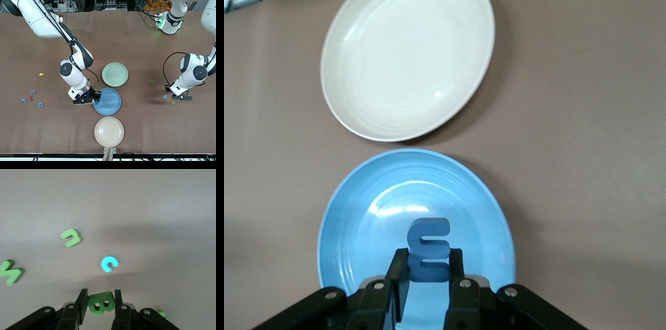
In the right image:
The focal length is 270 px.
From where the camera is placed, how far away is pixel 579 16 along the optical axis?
9.33 inches

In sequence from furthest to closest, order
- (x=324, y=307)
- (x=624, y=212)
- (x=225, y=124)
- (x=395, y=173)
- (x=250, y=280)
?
(x=225, y=124) → (x=250, y=280) → (x=395, y=173) → (x=624, y=212) → (x=324, y=307)

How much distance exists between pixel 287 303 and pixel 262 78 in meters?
0.301

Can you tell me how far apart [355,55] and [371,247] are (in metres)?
0.219

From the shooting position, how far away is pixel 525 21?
0.830ft

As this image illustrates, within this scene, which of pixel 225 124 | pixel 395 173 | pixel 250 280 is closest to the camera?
pixel 395 173

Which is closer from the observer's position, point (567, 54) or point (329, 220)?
point (567, 54)

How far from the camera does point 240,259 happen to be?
34.3 centimetres

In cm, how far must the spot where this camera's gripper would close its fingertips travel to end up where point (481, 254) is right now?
8.2

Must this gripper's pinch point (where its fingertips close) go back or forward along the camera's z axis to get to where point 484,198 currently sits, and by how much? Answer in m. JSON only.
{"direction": "forward", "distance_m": 0.064}

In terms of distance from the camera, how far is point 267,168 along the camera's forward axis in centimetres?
34.6

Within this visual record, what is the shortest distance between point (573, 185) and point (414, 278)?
0.502 feet

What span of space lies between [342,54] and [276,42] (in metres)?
0.140

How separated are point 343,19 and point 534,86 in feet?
0.751

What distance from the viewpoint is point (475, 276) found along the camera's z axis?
0.443 ft

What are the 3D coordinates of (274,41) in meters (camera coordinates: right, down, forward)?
(-0.241, -0.177, 0.371)

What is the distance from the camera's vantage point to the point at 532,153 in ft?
0.778

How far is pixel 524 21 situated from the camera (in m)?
0.253

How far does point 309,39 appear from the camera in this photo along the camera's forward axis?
349mm

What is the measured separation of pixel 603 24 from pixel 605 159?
0.118 m

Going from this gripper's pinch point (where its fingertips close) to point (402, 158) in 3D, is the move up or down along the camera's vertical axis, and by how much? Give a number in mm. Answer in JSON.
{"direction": "up", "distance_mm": 68}

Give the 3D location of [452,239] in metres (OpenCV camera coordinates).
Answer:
(0.006, 0.066, 0.242)

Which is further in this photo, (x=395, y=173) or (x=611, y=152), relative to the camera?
(x=395, y=173)

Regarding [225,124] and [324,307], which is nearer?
[324,307]

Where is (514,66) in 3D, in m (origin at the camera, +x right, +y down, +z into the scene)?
(0.064, -0.094, 0.252)

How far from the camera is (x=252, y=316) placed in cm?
32.5

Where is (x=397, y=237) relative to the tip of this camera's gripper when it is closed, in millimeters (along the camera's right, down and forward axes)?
(-38, 12, 101)
